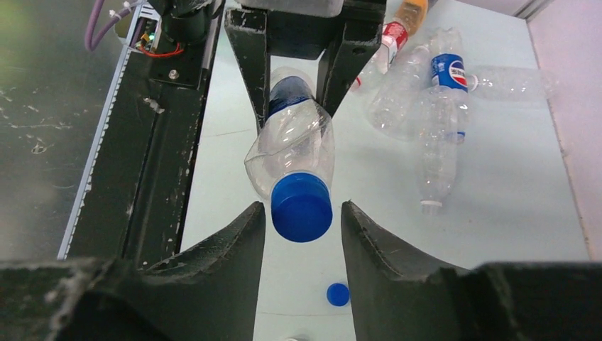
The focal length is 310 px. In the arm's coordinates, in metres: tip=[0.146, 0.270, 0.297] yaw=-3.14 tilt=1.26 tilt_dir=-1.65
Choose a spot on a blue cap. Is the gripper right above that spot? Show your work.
Blue cap: pixel (302, 207)
Going straight down, the gripper lands at: (302, 207)
Gap right in the picture ≈ -0.002 m
Gap up in the picture ≈ -0.001 m
Picture right, in the arm's axes = (cos(yaw), sin(yaw)) = (cos(-3.14), sin(-3.14)) = (-1.000, -0.002)
Picture up, in the arm's axes = (-sin(yaw), cos(yaw)) = (0.002, -1.000)
Move = gap right × picture right + gap up × picture up = -0.002 × (-1.000, -0.002) + (-0.001) × (0.002, -1.000) = (0.002, 0.001) m
Goal = tip + move = (0.146, 0.270) + (0.002, 0.001) = (0.148, 0.271) m
Distance to move = √(0.002² + 0.001²) = 0.002 m
Lined up (within 0.02 m)? 0.002 < 0.02, so yes
